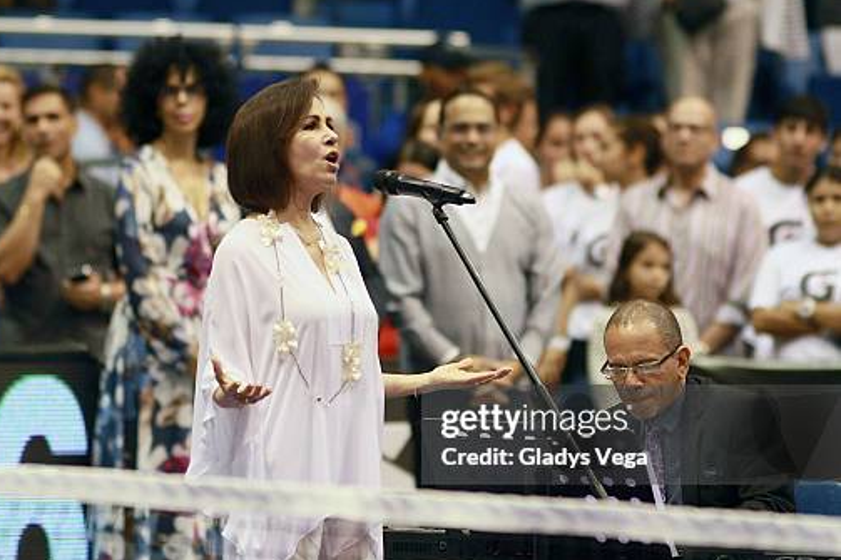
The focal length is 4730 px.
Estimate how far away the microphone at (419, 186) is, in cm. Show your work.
Opposite edges: (375, 179), (475, 202)
Real size across the view ≈ 28.7 cm
Size in pixels = √((475 - 375)² + (202 - 179)²) = 103 px
Distance = focal length · real size / size in pixels = 4730 · 28.7 / 103 = 1318.0 cm
